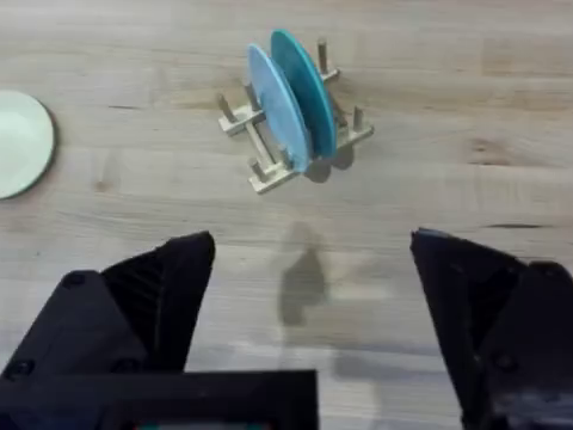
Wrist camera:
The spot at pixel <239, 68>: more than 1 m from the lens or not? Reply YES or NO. NO
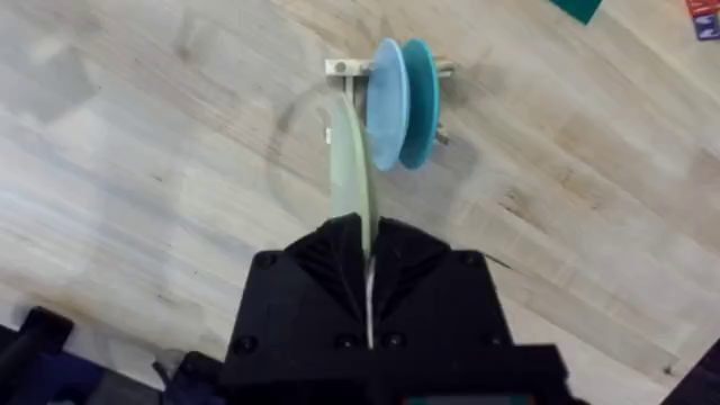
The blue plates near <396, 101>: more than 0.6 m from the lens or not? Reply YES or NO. NO
